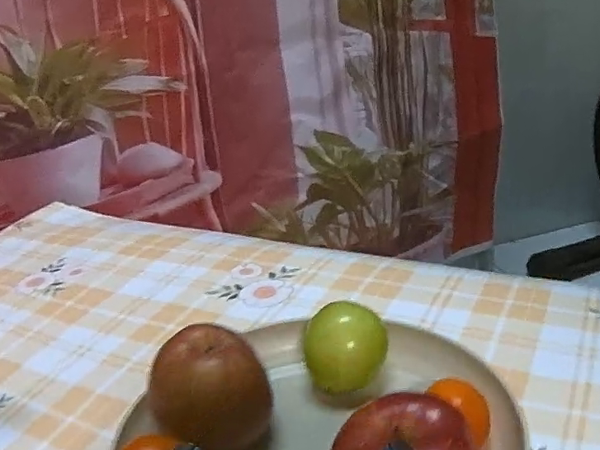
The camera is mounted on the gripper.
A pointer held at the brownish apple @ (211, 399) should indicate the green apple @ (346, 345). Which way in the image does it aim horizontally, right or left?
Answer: right
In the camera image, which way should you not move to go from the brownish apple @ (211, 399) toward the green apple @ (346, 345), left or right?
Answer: left
